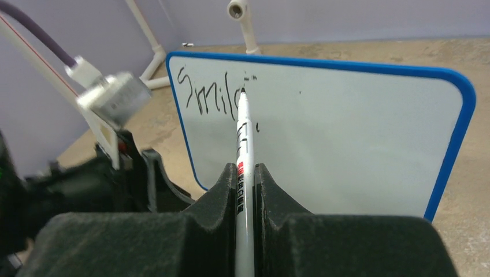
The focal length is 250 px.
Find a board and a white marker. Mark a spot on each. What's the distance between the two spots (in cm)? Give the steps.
Board: at (361, 123), depth ~ 20.0 cm
White marker: at (245, 165), depth ~ 13.7 cm
Gap in the image plane ~ 9.5 cm
Depth gap = 20.0 - 13.7 = 6.3 cm
Total distance = sqrt(gap in the image plane**2 + depth gap**2) = sqrt(9.5**2 + 6.3**2) = 11.4 cm
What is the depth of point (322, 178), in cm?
24.8
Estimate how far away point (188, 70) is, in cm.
28.8
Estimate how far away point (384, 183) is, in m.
0.212
